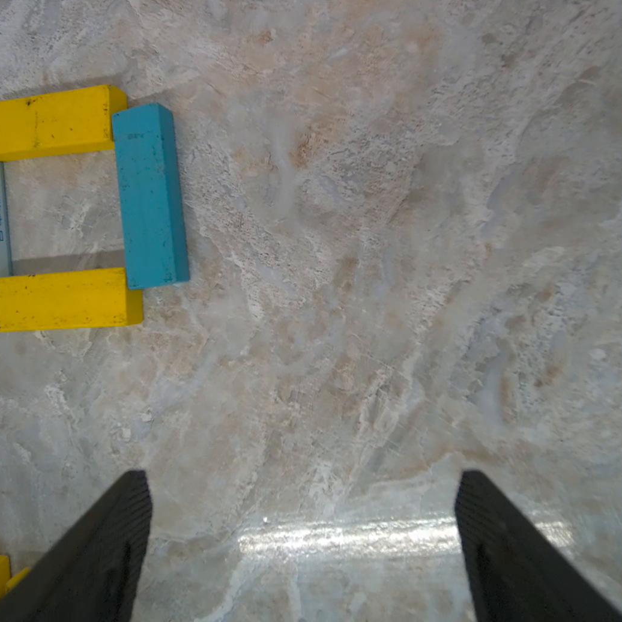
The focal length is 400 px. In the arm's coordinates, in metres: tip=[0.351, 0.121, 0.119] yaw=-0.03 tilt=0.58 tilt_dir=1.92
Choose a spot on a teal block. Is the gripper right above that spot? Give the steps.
Teal block: at (146, 170)
Where the gripper would land: (361, 390)
Error right in the image ≈ -0.111 m
Error up in the image ≈ 0.104 m
Image right, in the arm's axes = (cos(yaw), sin(yaw)) = (cos(-0.03), sin(-0.03)) = (1.000, -0.030)
Image up, in the arm's axes = (-sin(yaw), cos(yaw)) = (0.030, 1.000)
Move = error right × image right + error up × image up = -0.111 × (1.000, -0.030) + 0.104 × (0.030, 1.000) = (-0.108, 0.107) m
Target = tip + move = (0.351, 0.121) + (-0.108, 0.107) = (0.243, 0.228) m
Distance to move = √((-0.108)² + 0.107²) = 0.152 m
Lined up (within 0.02 m)? 0.152 ≥ 0.02, so no
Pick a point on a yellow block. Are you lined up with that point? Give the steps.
Yellow block: at (62, 122)
Where the gripper would land: (361, 390)
Error right in the image ≈ -0.165 m
Error up in the image ≈ 0.131 m
Image right, in the arm's axes = (cos(yaw), sin(yaw)) = (cos(-0.03), sin(-0.03)) = (1.000, -0.030)
Image up, in the arm's axes = (-sin(yaw), cos(yaw)) = (0.030, 1.000)
Move = error right × image right + error up × image up = -0.165 × (1.000, -0.030) + 0.131 × (0.030, 1.000) = (-0.161, 0.136) m
Target = tip + move = (0.351, 0.121) + (-0.161, 0.136) = (0.190, 0.257) m
Distance to move = √((-0.161)² + 0.136²) = 0.211 m
Lined up (within 0.02 m)? 0.211 ≥ 0.02, so no
